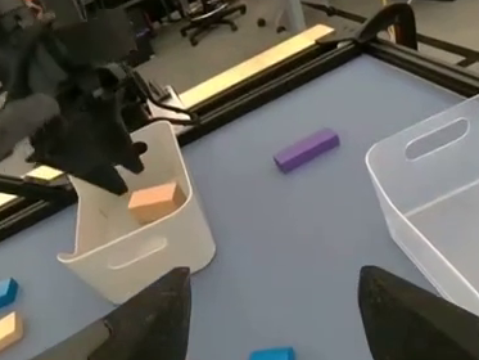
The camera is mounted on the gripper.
Which way, and how far, should the hand shift sideways to be centered on the purple bar at column 306, row 151?
(A) 71 mm to the left
(B) 71 mm to the right

B

How much more must the gripper move forward for its fingers to be level with the purple bar at column 306, row 151?
(A) 197 mm
(B) 368 mm
(C) 684 mm

B

